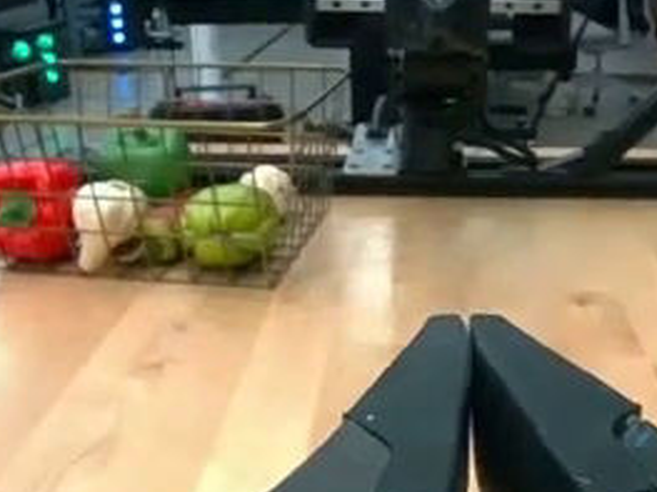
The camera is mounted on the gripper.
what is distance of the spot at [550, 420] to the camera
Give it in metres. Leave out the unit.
0.074
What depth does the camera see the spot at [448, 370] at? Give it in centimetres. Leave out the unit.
8.7
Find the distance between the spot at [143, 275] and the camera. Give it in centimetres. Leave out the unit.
60.2
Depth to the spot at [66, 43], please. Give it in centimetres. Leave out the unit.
559.8
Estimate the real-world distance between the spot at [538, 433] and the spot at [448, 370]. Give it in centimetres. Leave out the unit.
1.5
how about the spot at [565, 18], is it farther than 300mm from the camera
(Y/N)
Y
